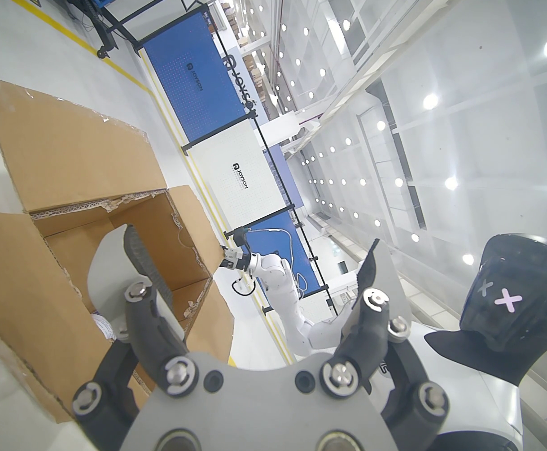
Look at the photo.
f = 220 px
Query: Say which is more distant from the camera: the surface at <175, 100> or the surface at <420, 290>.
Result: The surface at <420, 290>
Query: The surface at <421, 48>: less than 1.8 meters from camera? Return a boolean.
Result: False
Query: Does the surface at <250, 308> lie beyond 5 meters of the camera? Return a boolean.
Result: False
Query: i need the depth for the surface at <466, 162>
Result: 3.97 meters
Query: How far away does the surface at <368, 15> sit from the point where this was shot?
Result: 4.01 meters
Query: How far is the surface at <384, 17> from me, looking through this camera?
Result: 3.78 meters
